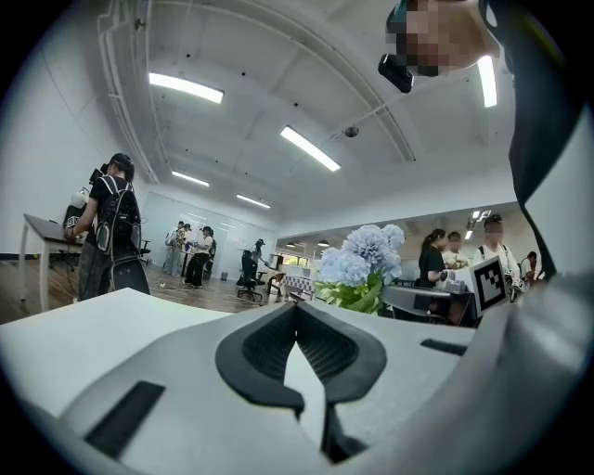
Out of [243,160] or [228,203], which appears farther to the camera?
[228,203]

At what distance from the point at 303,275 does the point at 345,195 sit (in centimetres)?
253.8

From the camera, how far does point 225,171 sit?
4370 mm

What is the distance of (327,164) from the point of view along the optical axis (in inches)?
94.14

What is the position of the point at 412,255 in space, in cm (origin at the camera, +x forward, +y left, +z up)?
(483.5, -486.7, -83.4)

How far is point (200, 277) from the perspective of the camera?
3.118 meters

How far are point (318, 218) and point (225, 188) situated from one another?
12.746 feet

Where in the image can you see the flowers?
[365,261]

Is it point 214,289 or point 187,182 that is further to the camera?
point 187,182

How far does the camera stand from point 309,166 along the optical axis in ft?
12.312

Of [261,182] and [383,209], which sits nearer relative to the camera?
[383,209]

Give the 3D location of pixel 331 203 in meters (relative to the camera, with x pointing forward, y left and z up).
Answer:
(4.229, -1.123, 0.998)

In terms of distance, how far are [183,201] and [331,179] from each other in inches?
206.98

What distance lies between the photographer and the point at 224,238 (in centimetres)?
504.6

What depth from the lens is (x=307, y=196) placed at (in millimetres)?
5299

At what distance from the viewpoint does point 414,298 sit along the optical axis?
0.436ft

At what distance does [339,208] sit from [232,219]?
4.011 m

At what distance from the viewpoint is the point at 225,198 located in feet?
17.005
